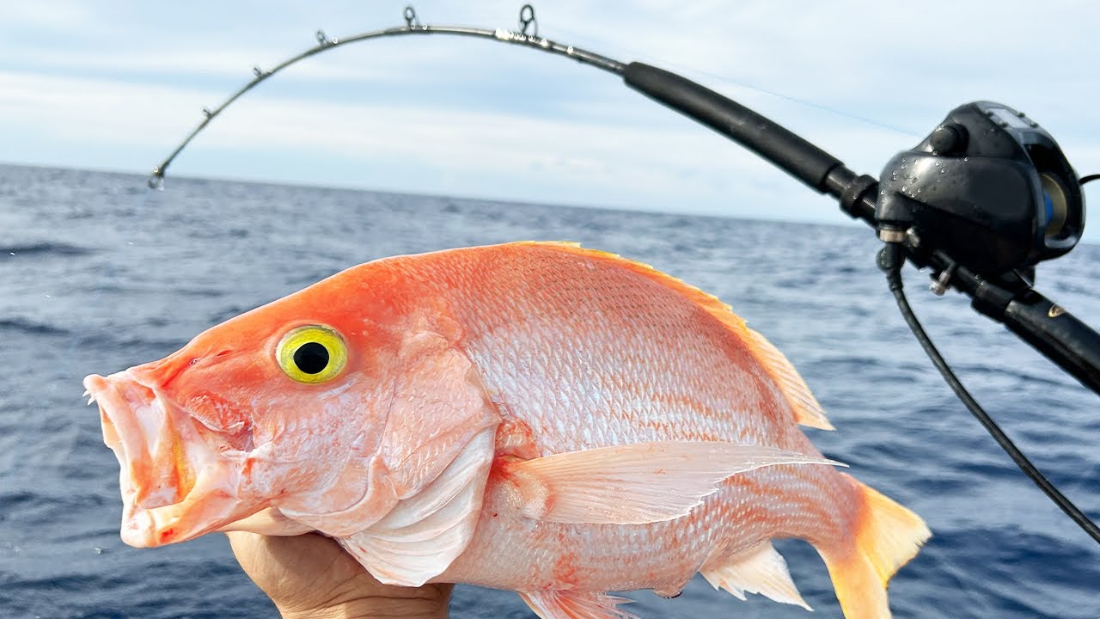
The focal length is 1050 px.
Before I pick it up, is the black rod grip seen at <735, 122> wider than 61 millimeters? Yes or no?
No.
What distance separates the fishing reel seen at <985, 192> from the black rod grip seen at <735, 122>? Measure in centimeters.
Close to 27.8 centimeters.
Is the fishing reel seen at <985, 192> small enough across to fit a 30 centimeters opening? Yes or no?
Yes.
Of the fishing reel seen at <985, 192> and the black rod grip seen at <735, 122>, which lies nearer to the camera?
The fishing reel is in front.
